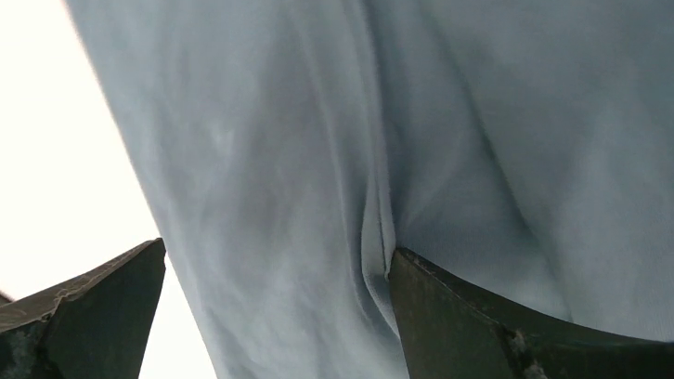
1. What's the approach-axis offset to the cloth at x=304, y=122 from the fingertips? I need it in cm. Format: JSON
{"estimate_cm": 3.1}
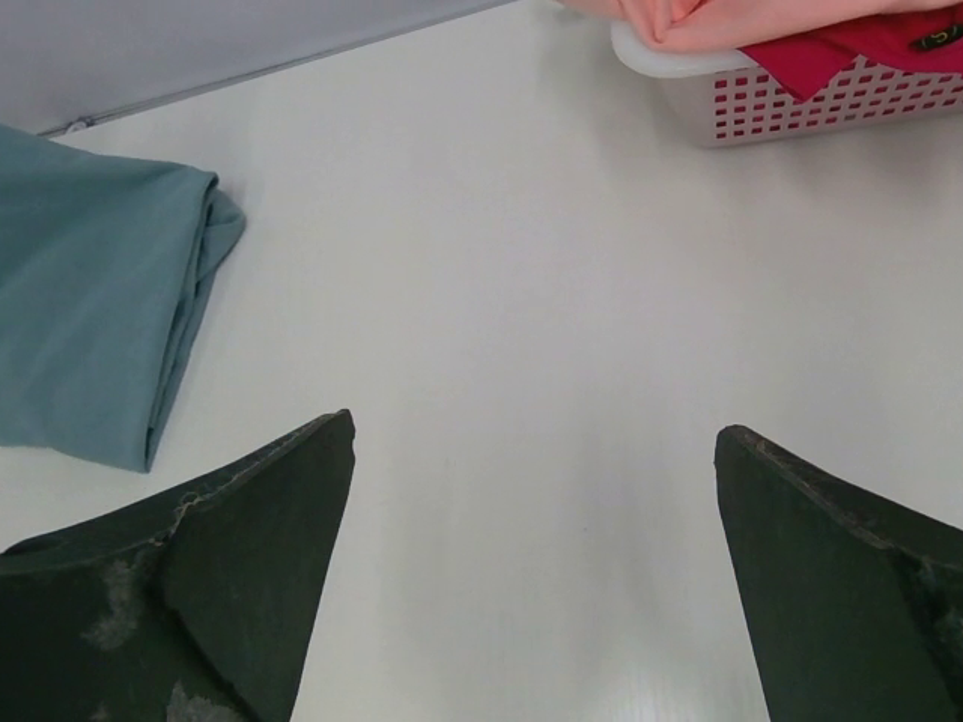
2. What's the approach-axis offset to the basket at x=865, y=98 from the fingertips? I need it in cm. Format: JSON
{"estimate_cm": 26.1}
